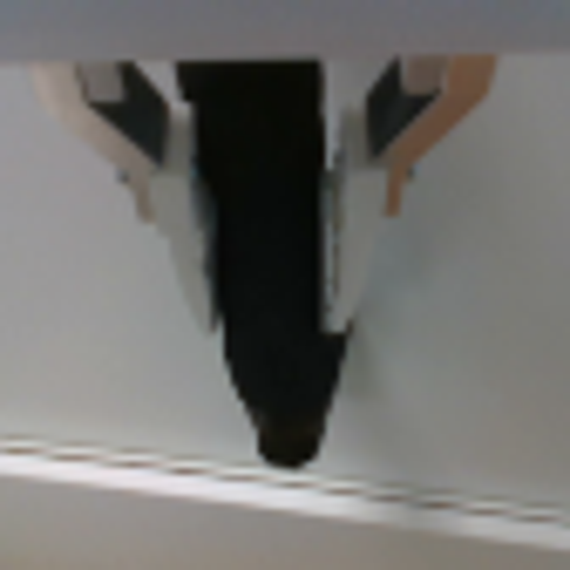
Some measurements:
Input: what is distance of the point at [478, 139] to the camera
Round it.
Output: About 24 centimetres.
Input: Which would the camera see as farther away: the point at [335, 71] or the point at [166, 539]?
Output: The point at [166, 539].
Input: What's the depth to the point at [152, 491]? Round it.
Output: About 38 centimetres.
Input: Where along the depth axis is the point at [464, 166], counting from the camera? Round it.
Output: About 25 centimetres.
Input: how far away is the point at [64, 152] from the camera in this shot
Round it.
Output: About 27 centimetres.
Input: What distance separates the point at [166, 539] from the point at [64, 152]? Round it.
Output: About 23 centimetres.
